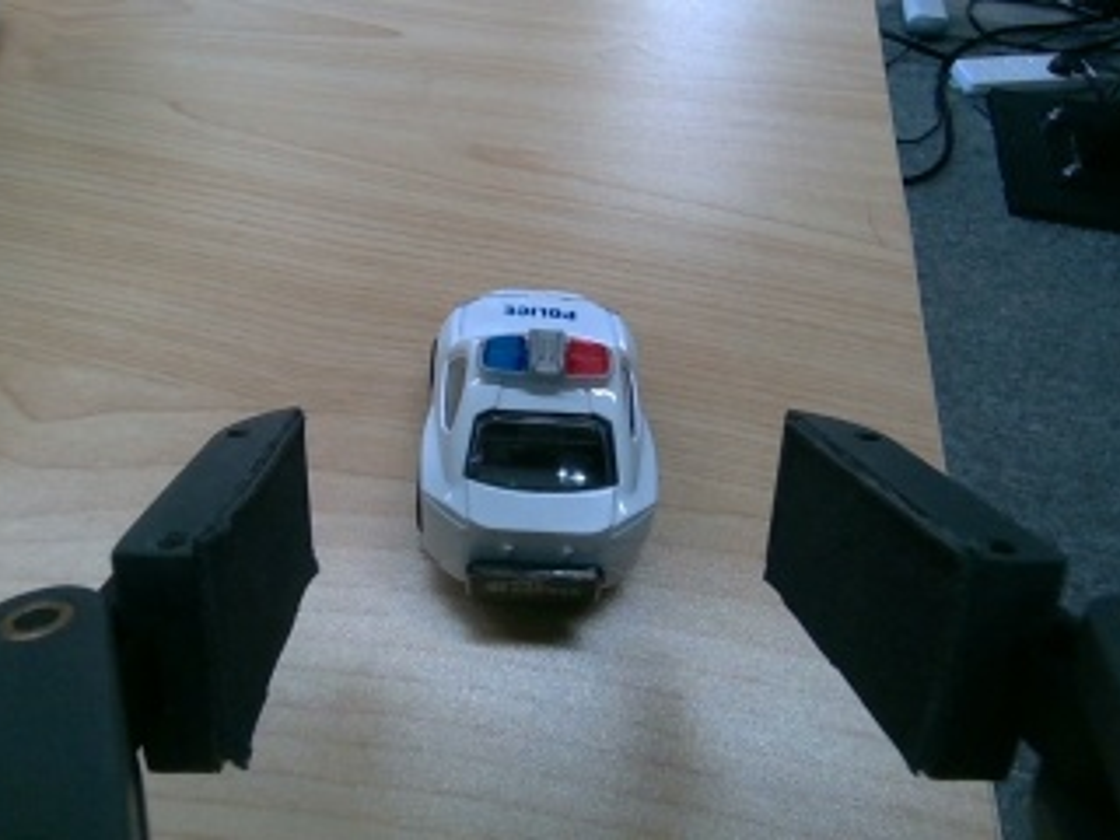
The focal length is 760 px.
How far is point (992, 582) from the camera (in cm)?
6.6
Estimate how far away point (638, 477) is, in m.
0.124
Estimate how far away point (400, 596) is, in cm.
14.1
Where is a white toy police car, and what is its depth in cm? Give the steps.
Location: (540, 435)
Opposite edges: (424, 438), (655, 451)
Size in pixels = √((655 - 424)² + (451 - 438)²) = 231 px
Real size ≈ 3.9 cm
Depth = focal length × real size / size in pixels = 760 × 3.9 / 231 = 12.8 cm
